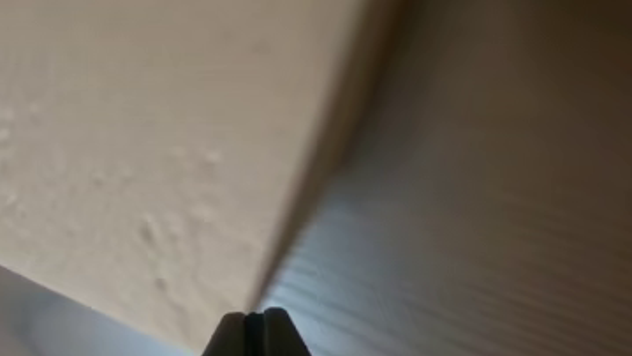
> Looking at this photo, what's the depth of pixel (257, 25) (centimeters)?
13.5 centimeters
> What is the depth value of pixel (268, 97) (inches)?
5.4 inches
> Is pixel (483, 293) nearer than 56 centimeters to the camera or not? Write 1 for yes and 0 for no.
1
